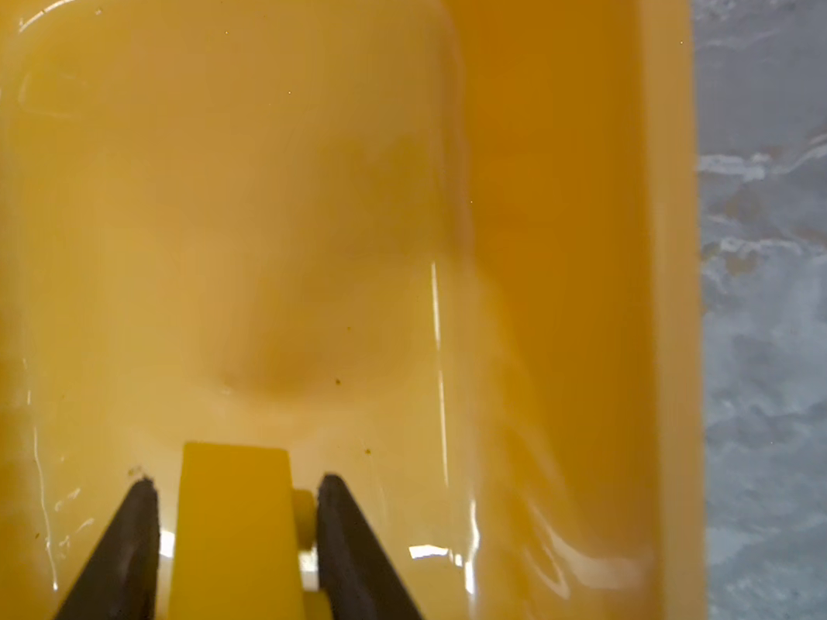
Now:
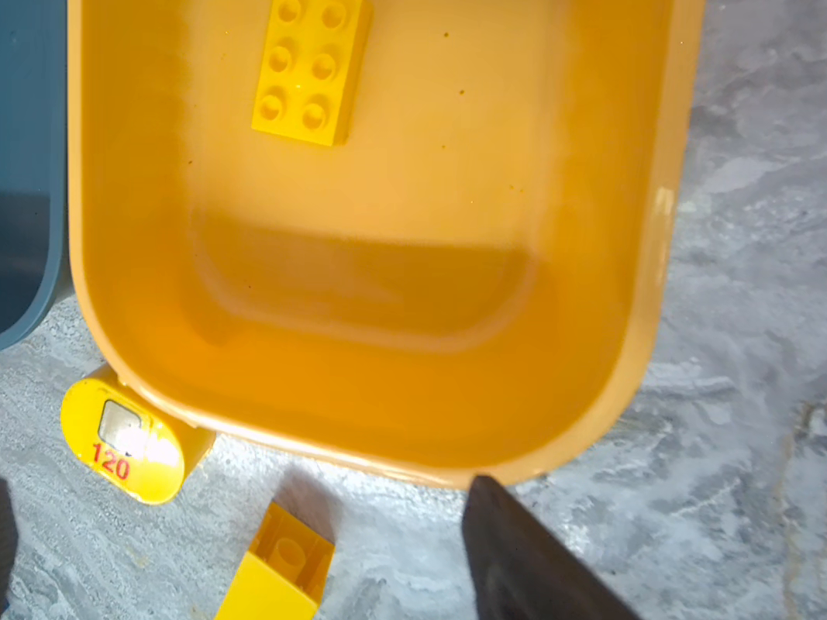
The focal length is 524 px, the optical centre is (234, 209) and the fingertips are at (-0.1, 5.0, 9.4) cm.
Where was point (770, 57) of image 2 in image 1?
[727, 410]
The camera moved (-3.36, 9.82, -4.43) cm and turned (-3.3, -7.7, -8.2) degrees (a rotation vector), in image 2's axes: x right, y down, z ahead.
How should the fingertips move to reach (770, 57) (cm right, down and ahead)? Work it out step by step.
Match in image 1: (727, 410)
Lens distortion: small
Without the rotation = (727, 410) rotated by (3.3, 7.7, 8.2) degrees = (825, 484)
Disparity in y = 484 - 57 = 427 px
Pixels from centre = 484 - 209 = 275 px
Depth = (focal length · move down - pixels from centre · move ahead) / disparity = (524 · 9.82 - 275 · (-4.43)) / 427 = (5145.68 - (-1218.25)) / 427 = 6363.93 / 427 = 14.9 cm
Right of the camera ≈ 15.3 cm
Down from the camera ≈ -4.1 cm
Offset = (right, down, depth) - fingertips = (15.3, -4.1, 14.9) - (-0.1, 5.0, 9.4) = (15.4, -9.1, 5.5) cm
Between the fingers? no
